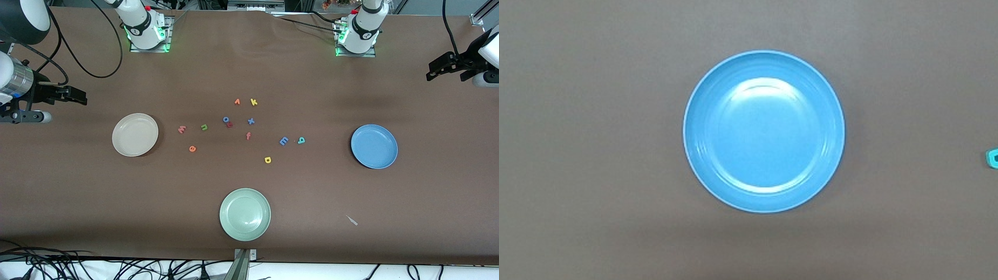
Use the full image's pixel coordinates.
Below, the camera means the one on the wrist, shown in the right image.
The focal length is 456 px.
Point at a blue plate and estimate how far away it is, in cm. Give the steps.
Position in the image: (762, 130)
Endpoints: (706, 74), (820, 189)
Apparent span = √((820 - 706)² + (189 - 74)²) = 162 px
Physical span ≈ 19.7 cm
Distance = focal length × physical span / apparent span = 456 × 19.7 / 162 = 55.5 cm
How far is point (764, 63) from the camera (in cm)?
54.8
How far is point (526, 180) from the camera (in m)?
0.587
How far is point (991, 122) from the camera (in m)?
0.582
